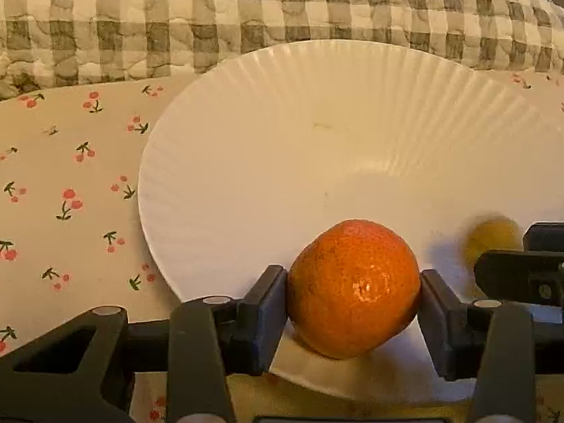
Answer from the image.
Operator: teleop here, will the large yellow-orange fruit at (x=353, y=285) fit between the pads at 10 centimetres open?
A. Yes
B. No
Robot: A
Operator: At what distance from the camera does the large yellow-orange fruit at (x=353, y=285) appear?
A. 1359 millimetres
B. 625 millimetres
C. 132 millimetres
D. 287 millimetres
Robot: C
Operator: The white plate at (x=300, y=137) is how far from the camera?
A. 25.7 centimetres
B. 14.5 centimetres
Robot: A
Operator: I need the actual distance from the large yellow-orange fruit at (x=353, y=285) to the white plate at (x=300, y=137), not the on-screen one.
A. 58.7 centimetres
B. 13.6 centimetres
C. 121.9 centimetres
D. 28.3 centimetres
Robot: B
